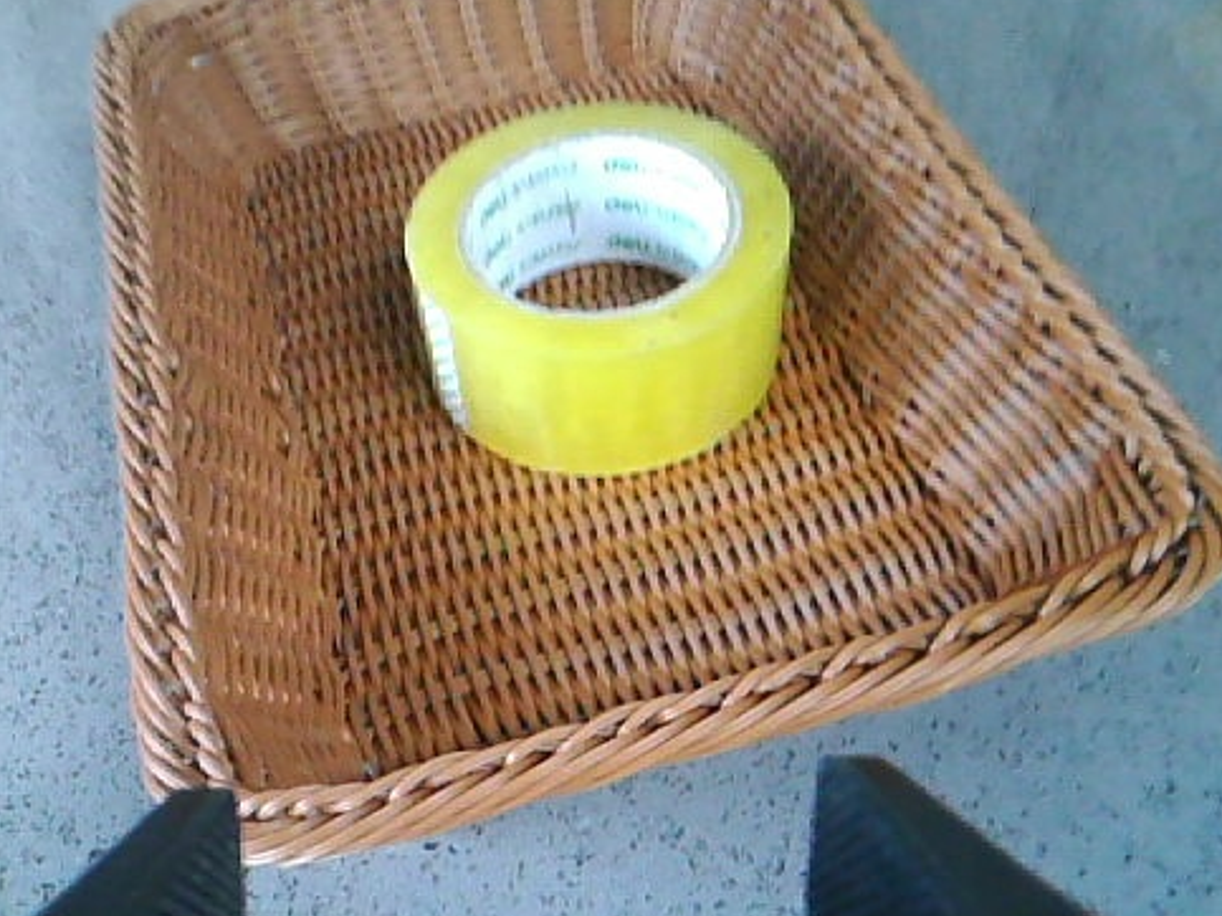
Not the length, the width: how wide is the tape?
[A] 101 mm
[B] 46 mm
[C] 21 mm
[A]

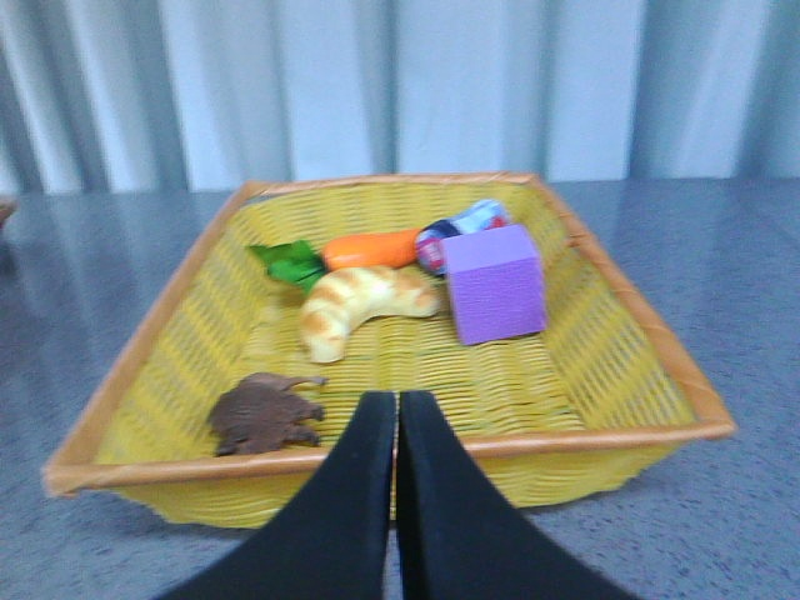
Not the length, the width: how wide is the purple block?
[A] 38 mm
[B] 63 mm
[B]

